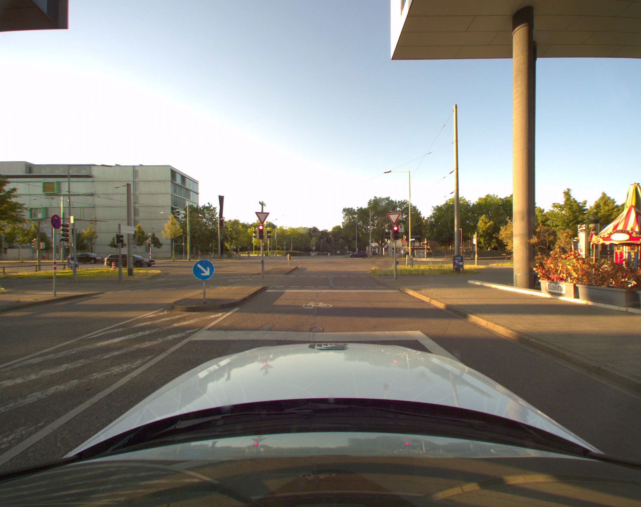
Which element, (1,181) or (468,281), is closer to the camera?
(468,281)

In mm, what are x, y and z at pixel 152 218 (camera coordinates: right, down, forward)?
(-49282, -9354, 68584)

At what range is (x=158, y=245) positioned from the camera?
208ft

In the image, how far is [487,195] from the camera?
6877 centimetres

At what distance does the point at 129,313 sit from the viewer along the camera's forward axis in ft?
21.5

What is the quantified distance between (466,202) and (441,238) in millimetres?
15433

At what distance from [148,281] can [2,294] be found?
5846mm

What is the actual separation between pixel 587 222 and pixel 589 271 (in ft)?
79.1

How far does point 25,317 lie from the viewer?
21.4ft

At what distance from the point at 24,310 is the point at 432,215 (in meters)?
74.4

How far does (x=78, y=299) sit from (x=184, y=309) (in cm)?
650

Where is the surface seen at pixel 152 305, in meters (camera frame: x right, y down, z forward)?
(-5.45, 1.65, 7.60)

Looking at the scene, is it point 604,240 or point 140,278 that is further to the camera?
point 140,278

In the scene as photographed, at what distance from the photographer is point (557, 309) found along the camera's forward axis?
577 centimetres

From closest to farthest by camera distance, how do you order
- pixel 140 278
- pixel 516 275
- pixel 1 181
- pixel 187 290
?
pixel 516 275
pixel 187 290
pixel 140 278
pixel 1 181

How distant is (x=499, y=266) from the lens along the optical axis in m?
20.8

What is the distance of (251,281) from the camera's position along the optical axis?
518 inches

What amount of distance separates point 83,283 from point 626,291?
75.2ft

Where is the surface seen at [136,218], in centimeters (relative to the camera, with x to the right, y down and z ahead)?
(-5405, -943, 6862)

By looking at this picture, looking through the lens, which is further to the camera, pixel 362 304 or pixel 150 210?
pixel 150 210

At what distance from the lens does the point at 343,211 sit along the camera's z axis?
70097 millimetres

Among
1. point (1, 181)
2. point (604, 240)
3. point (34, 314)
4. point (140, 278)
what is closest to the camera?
point (34, 314)

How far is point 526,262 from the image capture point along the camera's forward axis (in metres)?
9.21
